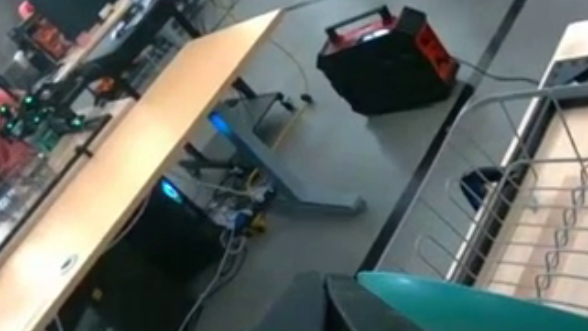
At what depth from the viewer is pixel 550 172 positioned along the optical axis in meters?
0.745

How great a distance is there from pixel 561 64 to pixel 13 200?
2.393 m

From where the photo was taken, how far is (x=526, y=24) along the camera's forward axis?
253.6 cm

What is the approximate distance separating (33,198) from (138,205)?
82.7 centimetres

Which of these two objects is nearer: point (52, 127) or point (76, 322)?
point (76, 322)

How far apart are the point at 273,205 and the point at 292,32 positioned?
5.568 ft

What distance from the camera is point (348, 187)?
8.410 ft

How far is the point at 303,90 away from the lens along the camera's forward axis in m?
3.447

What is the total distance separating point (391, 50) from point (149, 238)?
1.332 m

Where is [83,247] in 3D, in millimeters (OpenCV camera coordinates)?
(-653, 255, 1798)

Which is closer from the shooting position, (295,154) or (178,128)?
(178,128)

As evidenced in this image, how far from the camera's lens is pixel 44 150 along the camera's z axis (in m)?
2.778

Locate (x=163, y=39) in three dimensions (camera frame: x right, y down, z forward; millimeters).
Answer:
(-655, -631, 2979)

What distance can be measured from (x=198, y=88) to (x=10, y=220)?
3.312 ft

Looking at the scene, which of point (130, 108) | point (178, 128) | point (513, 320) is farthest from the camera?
point (130, 108)

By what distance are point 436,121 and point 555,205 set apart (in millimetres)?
1817

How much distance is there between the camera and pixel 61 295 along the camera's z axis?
1.687 metres

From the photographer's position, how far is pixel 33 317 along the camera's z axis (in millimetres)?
1675

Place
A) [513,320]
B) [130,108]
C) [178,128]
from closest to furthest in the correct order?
[513,320]
[178,128]
[130,108]

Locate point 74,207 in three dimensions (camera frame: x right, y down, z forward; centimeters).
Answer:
(-79.9, 15.3, 211.4)

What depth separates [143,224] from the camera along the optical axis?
2639 mm

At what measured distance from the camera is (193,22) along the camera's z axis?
299.4 cm
